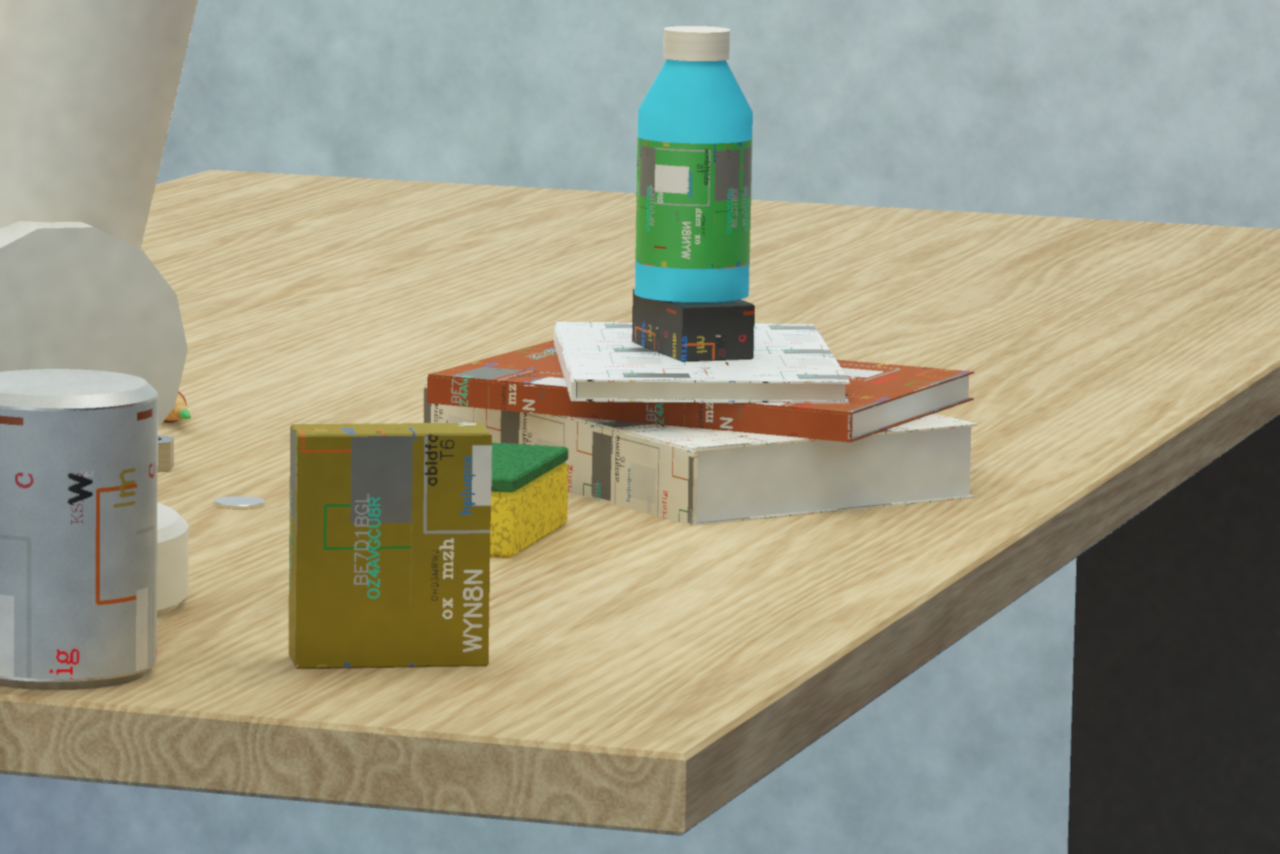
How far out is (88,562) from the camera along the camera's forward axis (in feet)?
6.845

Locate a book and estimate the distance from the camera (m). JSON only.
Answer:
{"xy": [664, 378], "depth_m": 2.502}

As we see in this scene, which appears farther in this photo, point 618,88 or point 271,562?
point 618,88

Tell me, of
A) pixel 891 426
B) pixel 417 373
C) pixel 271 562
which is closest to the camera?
pixel 271 562

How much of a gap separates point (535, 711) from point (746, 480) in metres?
0.421

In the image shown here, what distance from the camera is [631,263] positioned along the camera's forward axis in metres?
3.332

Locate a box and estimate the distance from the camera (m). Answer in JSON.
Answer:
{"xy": [695, 329], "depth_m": 2.550}

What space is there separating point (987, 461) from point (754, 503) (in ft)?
0.660

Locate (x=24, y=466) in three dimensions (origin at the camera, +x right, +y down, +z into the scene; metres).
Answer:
(-0.225, 0.014, 2.079)

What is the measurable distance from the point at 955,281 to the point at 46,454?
1.270 m

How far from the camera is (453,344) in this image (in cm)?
299.2

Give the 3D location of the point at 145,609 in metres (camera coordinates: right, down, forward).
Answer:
(-0.184, 0.068, 2.109)

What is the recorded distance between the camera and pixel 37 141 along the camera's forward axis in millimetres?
2205

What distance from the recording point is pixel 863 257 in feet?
11.085

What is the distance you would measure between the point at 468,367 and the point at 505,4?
2301mm

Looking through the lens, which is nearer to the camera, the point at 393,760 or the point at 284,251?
the point at 393,760

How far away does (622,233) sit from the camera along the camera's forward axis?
347.2 centimetres

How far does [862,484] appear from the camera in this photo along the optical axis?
2513 mm

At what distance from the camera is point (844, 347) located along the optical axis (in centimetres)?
300.7
